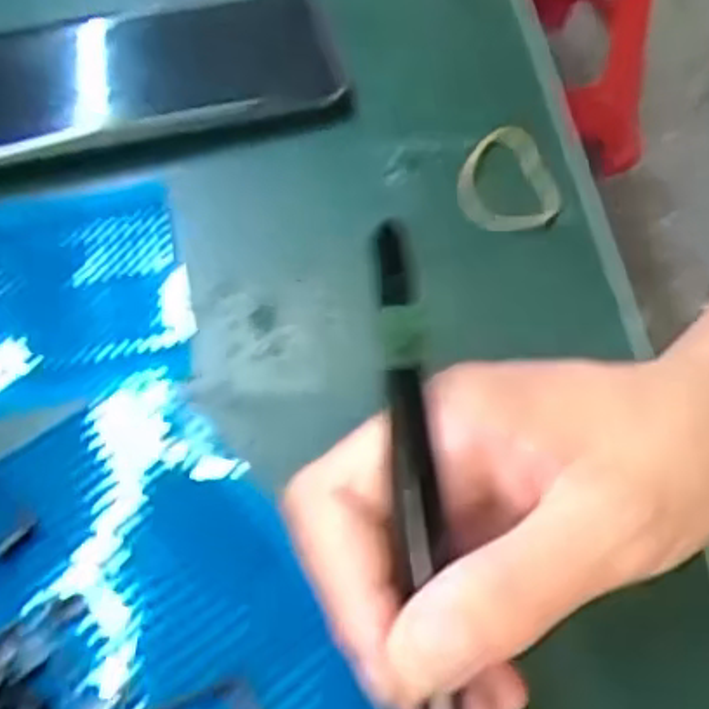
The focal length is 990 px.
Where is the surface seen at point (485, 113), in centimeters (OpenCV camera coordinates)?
(5.2, -9.5, 39.3)

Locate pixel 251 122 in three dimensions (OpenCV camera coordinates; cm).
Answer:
(-4.0, -8.9, 38.1)

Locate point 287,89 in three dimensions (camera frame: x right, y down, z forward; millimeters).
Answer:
(-26, -103, 386)

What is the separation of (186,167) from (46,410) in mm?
110

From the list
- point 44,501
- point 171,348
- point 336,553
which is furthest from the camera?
point 171,348

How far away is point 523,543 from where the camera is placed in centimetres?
21.0

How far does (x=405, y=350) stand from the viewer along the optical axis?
216 millimetres

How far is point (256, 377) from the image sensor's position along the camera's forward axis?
1.072 ft

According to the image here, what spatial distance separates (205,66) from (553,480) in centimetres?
23.2

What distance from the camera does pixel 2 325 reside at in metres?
0.33

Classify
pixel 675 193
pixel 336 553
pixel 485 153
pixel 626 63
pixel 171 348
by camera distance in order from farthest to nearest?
pixel 675 193, pixel 626 63, pixel 485 153, pixel 171 348, pixel 336 553

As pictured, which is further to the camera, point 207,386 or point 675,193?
point 675,193

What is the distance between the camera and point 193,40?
38.3 cm

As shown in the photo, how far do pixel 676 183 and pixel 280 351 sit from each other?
1.25 m

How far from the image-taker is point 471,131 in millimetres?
388

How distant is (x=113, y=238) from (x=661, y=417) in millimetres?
203

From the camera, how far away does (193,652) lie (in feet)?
0.90

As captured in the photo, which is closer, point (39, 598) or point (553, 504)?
point (553, 504)

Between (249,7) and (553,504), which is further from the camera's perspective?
(249,7)

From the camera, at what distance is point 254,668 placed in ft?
0.89

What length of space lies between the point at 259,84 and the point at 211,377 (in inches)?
4.99

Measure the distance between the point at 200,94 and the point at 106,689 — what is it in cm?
22.0

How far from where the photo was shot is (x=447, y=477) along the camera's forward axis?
220 mm
